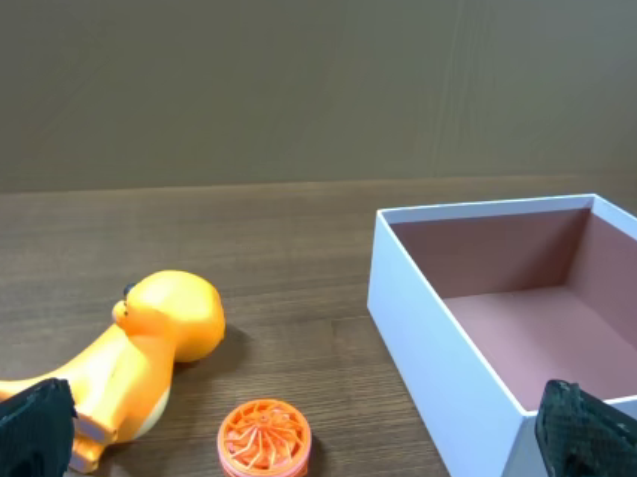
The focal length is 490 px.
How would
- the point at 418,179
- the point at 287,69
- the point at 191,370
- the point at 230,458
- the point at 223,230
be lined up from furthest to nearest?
the point at 418,179 > the point at 287,69 > the point at 223,230 > the point at 191,370 > the point at 230,458

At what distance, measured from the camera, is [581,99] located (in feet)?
2.117

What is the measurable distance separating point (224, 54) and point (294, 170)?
16.7 cm

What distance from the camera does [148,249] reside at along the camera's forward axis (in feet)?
1.573

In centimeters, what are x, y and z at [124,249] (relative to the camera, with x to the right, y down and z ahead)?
(-19.3, 1.1, 47.8)

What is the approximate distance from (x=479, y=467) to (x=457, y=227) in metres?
0.191

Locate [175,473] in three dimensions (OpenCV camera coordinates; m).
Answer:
(-0.081, 0.132, 0.271)

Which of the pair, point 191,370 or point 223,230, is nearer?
point 191,370

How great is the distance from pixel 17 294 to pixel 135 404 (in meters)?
0.223

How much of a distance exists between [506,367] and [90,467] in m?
0.278

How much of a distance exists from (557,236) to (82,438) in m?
0.377

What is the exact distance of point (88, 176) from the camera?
592 millimetres

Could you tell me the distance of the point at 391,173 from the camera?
65.6 centimetres

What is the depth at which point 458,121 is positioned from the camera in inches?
24.94

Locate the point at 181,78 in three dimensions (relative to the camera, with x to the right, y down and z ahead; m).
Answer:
(-0.158, -0.185, 0.552)

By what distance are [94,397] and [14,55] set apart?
444mm

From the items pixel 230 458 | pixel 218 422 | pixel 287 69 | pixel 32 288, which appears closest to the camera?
pixel 230 458

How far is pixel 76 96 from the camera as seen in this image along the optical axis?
0.544 m

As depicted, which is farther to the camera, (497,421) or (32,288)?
(32,288)

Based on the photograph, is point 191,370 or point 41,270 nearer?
point 191,370

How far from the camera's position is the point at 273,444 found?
0.264 meters

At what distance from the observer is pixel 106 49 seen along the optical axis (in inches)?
20.65

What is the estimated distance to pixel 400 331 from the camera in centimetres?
33.5
